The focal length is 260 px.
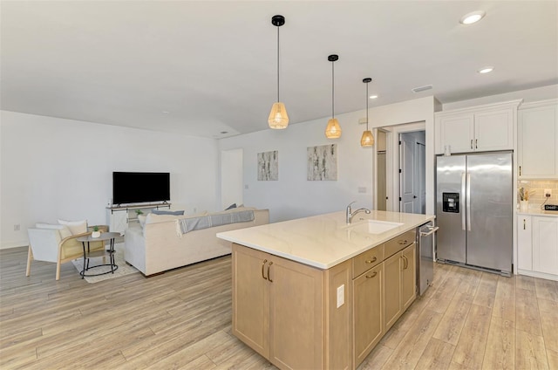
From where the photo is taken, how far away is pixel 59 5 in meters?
2.01

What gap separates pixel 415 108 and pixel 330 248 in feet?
12.2

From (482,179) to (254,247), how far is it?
3.67 metres

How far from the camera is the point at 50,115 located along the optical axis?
539 centimetres

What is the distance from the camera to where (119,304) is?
9.46ft

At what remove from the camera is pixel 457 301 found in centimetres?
288

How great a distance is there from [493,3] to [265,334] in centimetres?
306

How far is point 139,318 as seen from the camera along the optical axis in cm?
260

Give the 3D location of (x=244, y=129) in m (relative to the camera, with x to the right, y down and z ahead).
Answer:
(-0.92, -1.47, 6.91)

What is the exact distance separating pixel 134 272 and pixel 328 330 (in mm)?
3359

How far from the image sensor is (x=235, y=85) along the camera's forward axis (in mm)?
3752

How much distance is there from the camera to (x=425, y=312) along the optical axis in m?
2.64

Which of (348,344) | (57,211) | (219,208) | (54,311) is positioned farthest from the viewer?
(219,208)

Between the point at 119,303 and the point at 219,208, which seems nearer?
the point at 119,303

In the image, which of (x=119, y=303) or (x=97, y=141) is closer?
(x=119, y=303)

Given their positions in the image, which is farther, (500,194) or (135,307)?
(500,194)

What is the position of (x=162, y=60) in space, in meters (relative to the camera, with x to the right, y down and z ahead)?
(-1.32, -1.41, 2.94)

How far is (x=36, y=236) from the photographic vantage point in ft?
11.4

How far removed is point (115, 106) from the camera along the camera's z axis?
4695 mm

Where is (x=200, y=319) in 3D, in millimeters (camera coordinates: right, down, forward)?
(-772, 1333, 2566)

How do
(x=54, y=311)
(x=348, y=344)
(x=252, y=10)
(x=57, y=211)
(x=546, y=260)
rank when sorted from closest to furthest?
(x=348, y=344), (x=252, y=10), (x=54, y=311), (x=546, y=260), (x=57, y=211)

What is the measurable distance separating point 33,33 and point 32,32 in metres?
0.01

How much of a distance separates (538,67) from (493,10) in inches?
71.8
